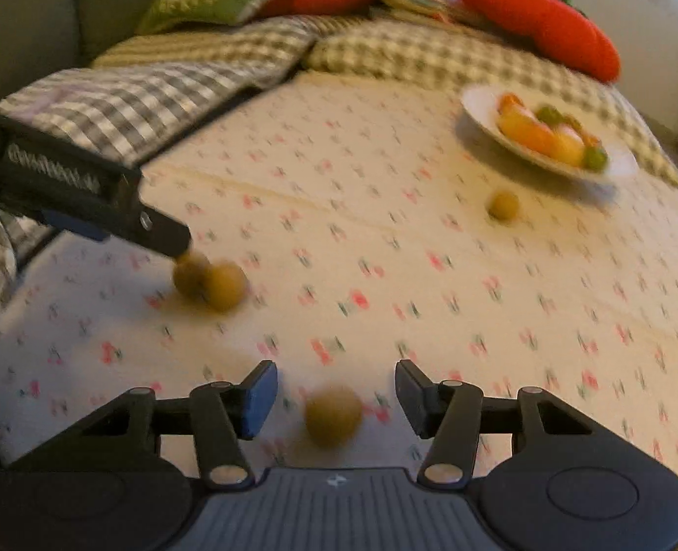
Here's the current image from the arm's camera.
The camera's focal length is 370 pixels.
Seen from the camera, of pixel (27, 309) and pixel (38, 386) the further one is pixel (27, 309).
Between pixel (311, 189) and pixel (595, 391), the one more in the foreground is pixel (595, 391).
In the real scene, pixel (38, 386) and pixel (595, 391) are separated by 33.9 cm, point to point.
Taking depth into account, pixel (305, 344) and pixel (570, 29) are 60.9 cm apart.
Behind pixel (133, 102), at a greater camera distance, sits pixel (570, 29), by 7.2 cm.
